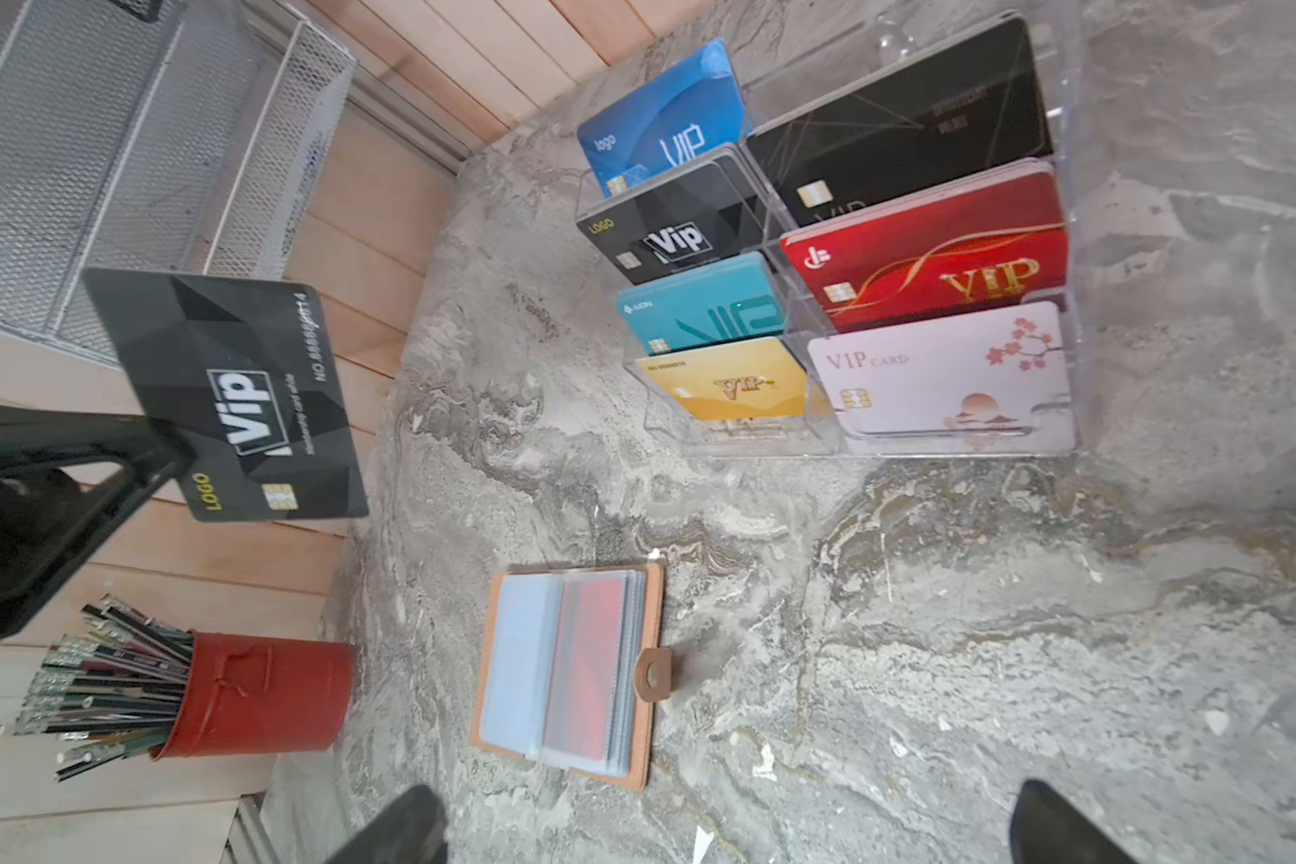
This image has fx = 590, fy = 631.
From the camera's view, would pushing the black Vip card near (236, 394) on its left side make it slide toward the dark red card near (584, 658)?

Yes.

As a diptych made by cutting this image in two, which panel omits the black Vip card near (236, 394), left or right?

Right.

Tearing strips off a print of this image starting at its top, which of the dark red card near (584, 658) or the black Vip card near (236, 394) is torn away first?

The black Vip card.

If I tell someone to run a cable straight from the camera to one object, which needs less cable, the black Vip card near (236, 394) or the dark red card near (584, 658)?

The black Vip card.

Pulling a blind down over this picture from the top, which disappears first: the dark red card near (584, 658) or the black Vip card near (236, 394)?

The black Vip card.

